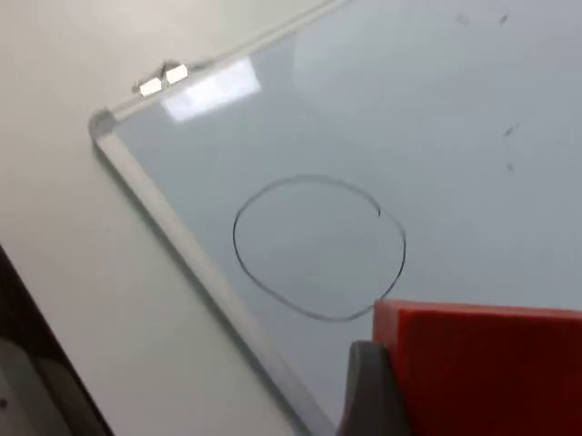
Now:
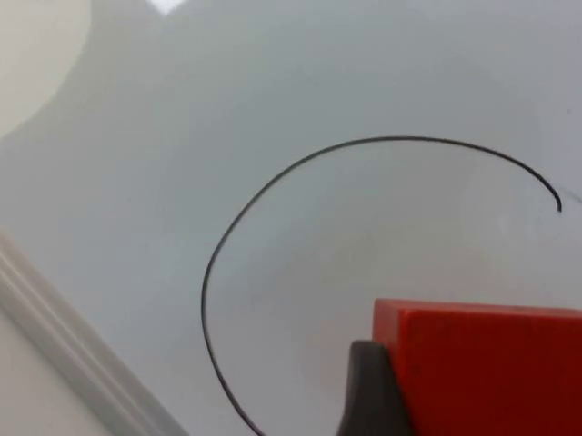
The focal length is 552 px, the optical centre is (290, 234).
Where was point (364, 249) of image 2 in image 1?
[302, 213]
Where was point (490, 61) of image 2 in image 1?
[365, 153]
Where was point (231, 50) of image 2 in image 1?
[260, 127]
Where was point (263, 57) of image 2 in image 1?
[273, 133]
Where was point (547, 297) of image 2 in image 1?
[370, 242]
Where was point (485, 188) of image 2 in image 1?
[354, 199]
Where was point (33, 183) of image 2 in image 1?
[165, 163]
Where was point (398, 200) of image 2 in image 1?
[319, 197]
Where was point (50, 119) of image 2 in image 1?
[177, 139]
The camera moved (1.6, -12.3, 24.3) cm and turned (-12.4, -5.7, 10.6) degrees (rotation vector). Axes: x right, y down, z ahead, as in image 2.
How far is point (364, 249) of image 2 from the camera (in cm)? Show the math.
Same point in image 1: (302, 213)
Lens distortion: small
Without the rotation = (302, 213) rotated by (12.4, 5.7, -10.6) degrees = (343, 83)
Parallax in y = 83 - 249 = -166 px
Pixels from centre = 83 - 234 = -151 px
Depth = (focal length * move down - pixels from centre * move ahead) / parallax = (552 * (-12.3) - (-151) * 24.3) / (-166) = (-6789.6 - (-3669.3)) / (-166) = -3120.3 / (-166) = 18.8 cm
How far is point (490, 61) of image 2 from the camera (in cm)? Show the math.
Same point in image 1: (365, 153)
Lens distortion: small
Without the rotation = (365, 153) rotated by (12.4, 5.7, -10.6) degrees = (399, 4)
Parallax in x = 399 - 490 = -91 px
Pixels from centre = 399 - 290 = 109 px
Depth = (focal length * move right - pixels from centre * move ahead) / parallax = (552 * 1.6 - 109 * 24.3) / (-91) = (883.2 - 2648.7) / (-91) = -1765.5 / (-91) = 19.4 cm
